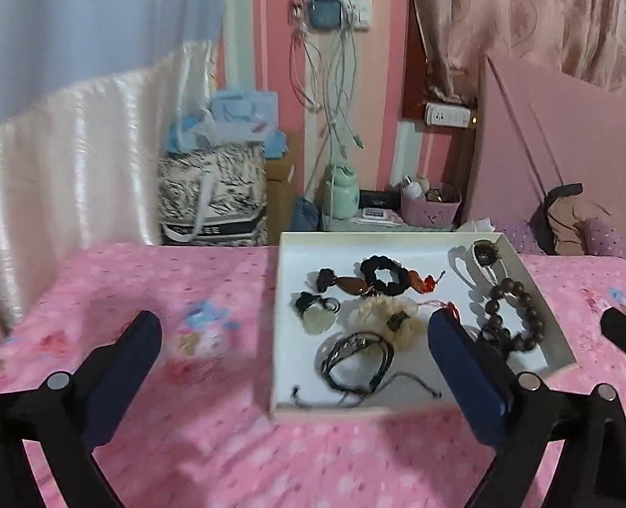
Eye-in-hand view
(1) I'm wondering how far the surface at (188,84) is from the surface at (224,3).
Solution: 10.8in.
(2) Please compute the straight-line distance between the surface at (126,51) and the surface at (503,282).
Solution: 23.0in.
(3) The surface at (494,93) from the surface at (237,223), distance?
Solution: 31.3in.
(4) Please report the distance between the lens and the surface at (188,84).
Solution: 32.5in.
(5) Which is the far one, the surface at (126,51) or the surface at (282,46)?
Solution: The surface at (282,46).
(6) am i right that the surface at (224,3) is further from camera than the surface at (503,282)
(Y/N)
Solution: Y.
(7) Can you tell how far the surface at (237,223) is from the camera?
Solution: 25.5in.
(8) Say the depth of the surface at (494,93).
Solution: 29.5in.
